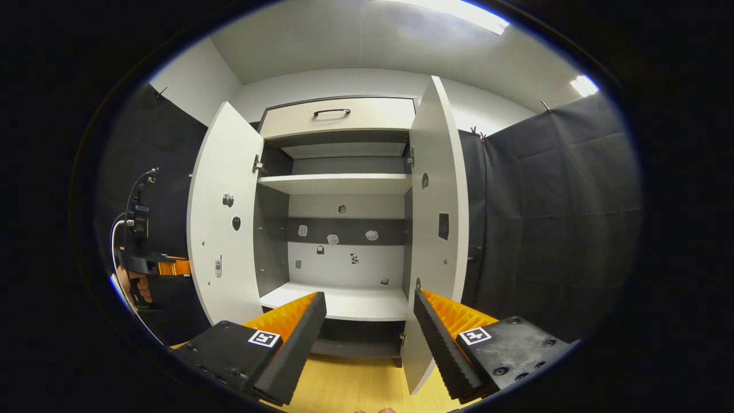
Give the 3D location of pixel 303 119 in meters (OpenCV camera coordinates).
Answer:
(-0.188, -0.334, 0.393)

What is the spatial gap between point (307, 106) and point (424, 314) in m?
0.602

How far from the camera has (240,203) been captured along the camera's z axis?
1.198 feet

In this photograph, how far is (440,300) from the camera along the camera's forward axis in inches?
4.34

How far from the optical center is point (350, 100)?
38.8 centimetres

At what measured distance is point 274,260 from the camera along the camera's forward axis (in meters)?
0.568

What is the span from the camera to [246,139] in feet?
1.057

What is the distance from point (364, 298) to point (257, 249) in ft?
1.391

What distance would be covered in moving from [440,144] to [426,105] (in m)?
0.123

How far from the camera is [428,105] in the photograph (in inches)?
9.28

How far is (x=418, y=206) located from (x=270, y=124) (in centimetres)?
52.7

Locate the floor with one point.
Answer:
(355, 384)

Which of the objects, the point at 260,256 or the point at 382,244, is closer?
the point at 260,256

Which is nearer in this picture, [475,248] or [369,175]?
[369,175]

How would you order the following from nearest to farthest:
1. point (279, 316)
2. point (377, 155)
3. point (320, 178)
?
point (279, 316)
point (320, 178)
point (377, 155)

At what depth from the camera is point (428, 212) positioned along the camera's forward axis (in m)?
0.312

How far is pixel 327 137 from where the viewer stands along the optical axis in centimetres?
44.1

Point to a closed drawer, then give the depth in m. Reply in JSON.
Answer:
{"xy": [338, 118], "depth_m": 0.392}

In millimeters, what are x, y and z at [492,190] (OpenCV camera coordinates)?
(692, -190, 752)

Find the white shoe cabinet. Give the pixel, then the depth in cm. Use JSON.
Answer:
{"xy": [338, 183], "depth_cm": 48.2}
